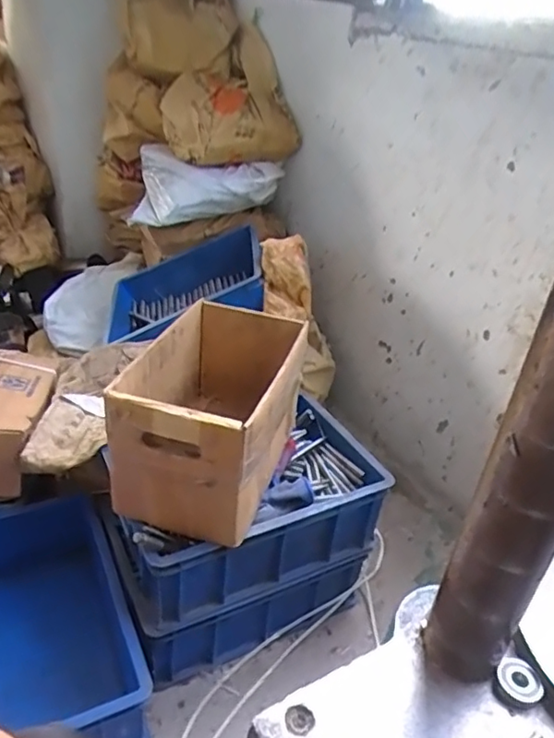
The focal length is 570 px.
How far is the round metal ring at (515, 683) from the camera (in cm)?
45.6
